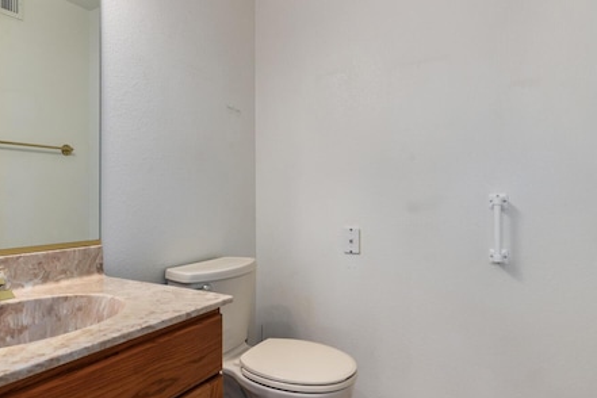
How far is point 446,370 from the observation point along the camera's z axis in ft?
5.54

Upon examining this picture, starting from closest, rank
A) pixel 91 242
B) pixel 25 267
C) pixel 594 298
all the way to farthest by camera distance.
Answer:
pixel 25 267 < pixel 91 242 < pixel 594 298

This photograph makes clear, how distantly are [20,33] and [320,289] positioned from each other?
62.5 inches

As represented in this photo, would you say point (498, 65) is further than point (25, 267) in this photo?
Yes

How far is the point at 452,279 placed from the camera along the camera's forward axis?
1.68 m

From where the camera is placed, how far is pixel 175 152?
1.54m

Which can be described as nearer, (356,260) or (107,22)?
(107,22)

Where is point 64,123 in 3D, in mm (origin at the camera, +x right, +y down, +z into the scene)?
(-762, -245, 1159)

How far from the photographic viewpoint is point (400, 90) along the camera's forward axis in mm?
1779

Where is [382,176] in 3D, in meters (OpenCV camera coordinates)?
(0.37, -0.10, 1.81)

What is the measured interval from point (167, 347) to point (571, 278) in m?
1.45

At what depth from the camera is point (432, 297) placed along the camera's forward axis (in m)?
1.71

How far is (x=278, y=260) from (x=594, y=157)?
136 centimetres

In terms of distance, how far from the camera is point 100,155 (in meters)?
1.24

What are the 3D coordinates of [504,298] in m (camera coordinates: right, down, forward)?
(0.78, 0.39, 1.60)

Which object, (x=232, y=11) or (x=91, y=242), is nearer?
(x=91, y=242)

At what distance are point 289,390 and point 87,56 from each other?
128 centimetres

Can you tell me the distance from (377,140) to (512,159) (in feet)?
1.73

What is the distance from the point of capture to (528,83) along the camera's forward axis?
5.18 ft

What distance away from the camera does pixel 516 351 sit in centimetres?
158

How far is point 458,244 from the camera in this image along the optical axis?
5.49ft

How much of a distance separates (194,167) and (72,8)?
0.73 m

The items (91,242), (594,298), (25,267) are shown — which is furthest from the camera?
(594,298)
